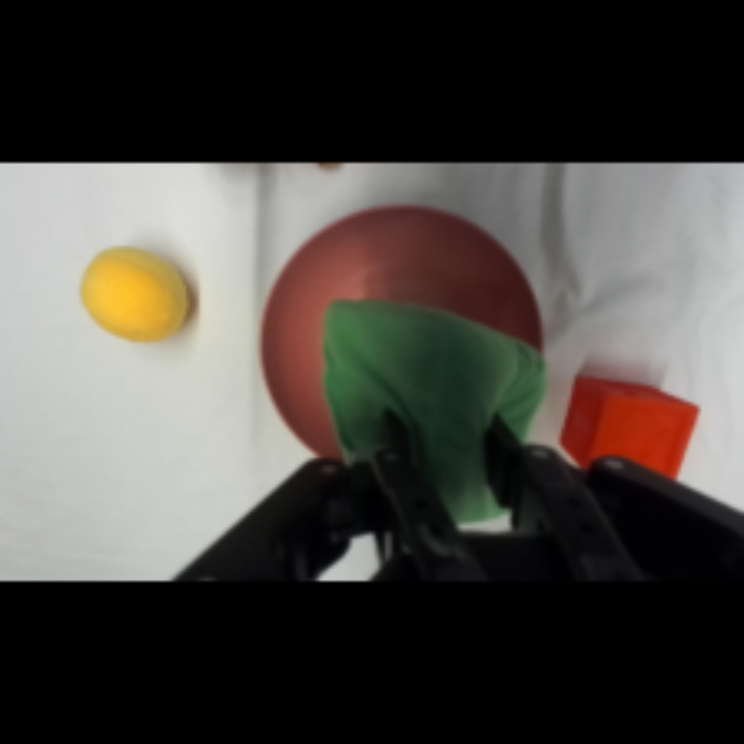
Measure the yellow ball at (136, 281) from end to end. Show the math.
True span ≈ 6.1 cm
Endpoints: (136, 250), (136, 340)
Span in pixels = 340 − 250 = 90 px
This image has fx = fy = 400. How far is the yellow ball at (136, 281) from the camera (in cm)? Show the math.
Depth = focal length × true span / span in pixels = 400 × 6.1 / 90 = 27.1 cm
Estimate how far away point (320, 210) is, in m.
0.30
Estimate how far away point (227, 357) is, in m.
0.33
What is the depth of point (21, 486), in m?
0.38
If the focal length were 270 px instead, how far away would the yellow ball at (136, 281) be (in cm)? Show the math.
Depth = focal length × true span / span in pixels = 270 × 6.1 / 90 = 18.3 cm
